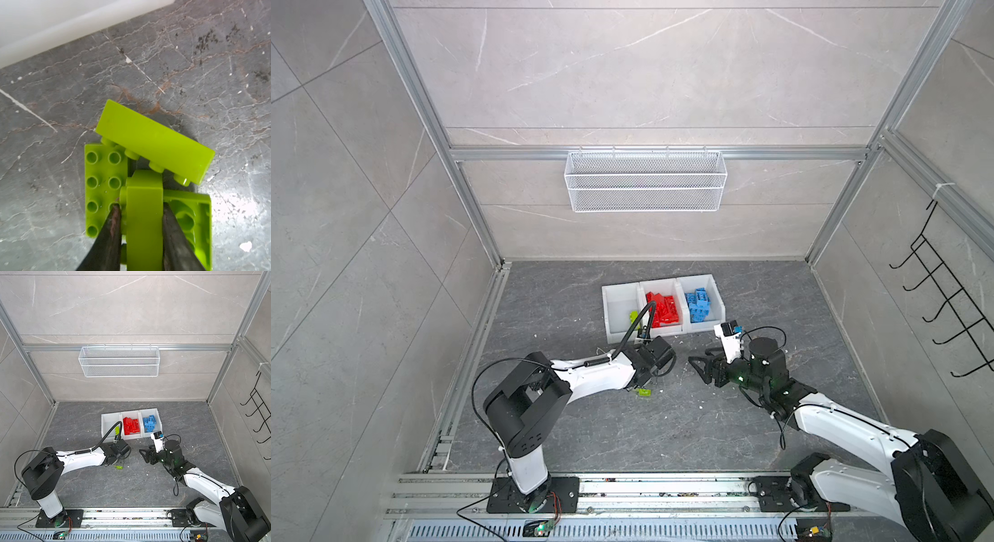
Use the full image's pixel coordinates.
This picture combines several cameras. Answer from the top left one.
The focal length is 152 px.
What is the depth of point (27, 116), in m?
0.123
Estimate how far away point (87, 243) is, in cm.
12.1
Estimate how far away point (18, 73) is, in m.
0.123
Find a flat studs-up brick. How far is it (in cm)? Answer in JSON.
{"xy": [105, 187], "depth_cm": 10.8}
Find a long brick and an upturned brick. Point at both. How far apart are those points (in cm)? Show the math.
Long brick: at (154, 145), depth: about 8.2 cm
Upturned brick: at (190, 216), depth: about 9.7 cm
Offset in the image plane: about 5.0 cm
Depth offset = 9.7 - 8.2 = 1.5 cm
Total distance = sqrt(offset in the image plane^2 + depth offset^2) = sqrt(5.0^2 + 1.5^2) = 5.2 cm
